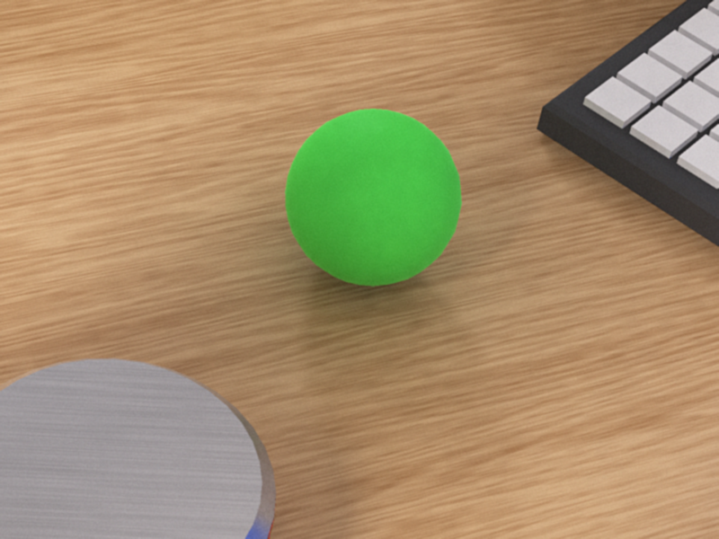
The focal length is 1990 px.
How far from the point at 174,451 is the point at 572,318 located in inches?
6.10

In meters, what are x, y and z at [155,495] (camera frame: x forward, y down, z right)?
(0.495, 0.056, -0.051)

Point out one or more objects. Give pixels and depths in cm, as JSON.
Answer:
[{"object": "ball", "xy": [373, 197], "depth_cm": 56.8}]

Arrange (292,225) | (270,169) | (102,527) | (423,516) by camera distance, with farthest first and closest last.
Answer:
(270,169) > (292,225) > (423,516) > (102,527)

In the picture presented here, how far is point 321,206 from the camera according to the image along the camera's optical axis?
0.573 metres

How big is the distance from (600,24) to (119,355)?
0.780 ft

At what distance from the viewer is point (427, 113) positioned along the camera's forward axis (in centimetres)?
66.5

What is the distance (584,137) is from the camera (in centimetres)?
65.2

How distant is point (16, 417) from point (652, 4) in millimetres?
322

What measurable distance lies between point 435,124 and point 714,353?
0.409 feet

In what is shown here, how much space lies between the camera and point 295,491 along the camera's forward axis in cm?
54.6

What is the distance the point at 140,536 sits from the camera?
48.6 cm

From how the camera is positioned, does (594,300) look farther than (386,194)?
Yes

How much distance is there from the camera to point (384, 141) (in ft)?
1.879

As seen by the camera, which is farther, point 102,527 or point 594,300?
point 594,300

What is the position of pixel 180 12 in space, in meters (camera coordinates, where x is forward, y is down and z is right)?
(0.684, -0.089, -0.062)

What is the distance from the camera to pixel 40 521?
0.485m

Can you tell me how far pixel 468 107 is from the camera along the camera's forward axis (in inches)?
26.39
